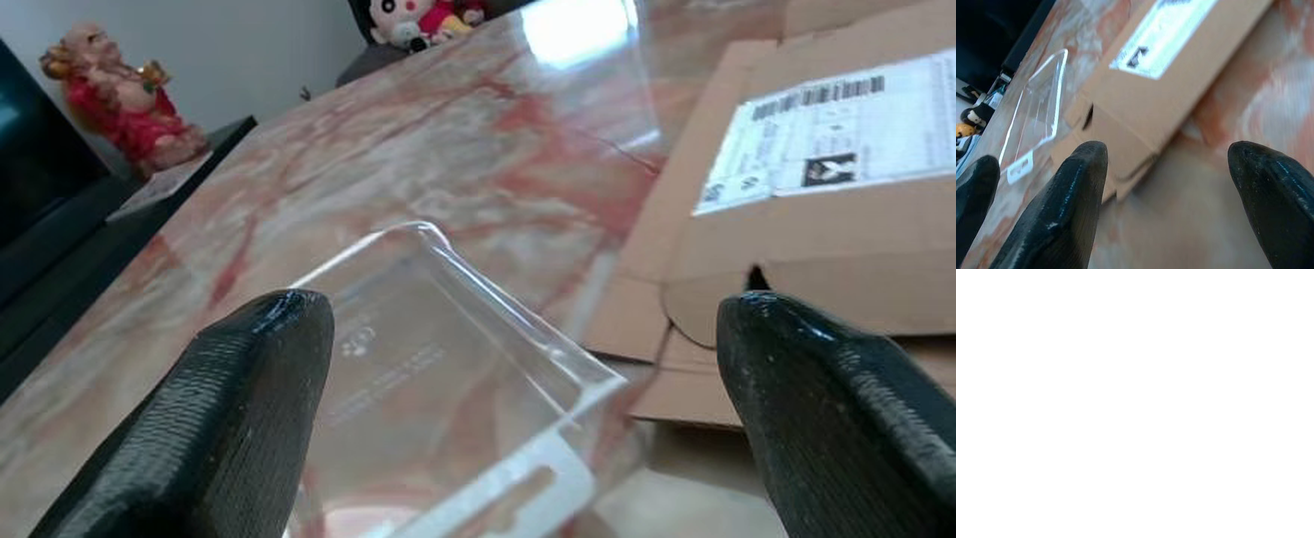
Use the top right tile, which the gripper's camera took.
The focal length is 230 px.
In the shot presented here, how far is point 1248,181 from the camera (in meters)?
0.08

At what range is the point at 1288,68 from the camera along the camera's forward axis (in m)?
0.11

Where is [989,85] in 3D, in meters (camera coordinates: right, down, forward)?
(-0.650, -0.202, 1.009)

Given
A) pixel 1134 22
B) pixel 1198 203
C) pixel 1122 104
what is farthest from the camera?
pixel 1134 22

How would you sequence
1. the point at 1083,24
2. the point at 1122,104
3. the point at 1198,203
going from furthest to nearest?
the point at 1083,24 → the point at 1122,104 → the point at 1198,203

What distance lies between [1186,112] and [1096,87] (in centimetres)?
11.2

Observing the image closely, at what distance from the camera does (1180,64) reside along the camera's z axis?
0.496ft

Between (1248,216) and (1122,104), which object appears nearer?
(1248,216)

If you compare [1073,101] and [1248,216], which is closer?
[1248,216]

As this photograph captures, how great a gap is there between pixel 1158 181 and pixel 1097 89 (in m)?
0.12

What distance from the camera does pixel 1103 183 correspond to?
9.1 centimetres

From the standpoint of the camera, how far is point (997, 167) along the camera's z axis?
0.499 ft

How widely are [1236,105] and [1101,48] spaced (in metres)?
0.18

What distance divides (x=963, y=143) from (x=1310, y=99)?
3.728ft

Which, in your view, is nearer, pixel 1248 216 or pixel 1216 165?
pixel 1248 216

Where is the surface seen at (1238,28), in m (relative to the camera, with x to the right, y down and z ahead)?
(0.062, -0.061, 0.134)

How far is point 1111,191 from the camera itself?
0.14 metres

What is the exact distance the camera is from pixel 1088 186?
7.0cm

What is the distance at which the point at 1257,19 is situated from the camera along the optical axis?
0.13 meters

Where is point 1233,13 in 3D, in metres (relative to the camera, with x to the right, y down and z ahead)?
(0.062, -0.073, 0.141)

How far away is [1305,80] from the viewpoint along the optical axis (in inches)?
4.08

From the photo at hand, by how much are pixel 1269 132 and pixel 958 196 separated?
6.67 inches

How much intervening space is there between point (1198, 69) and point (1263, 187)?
0.09 m
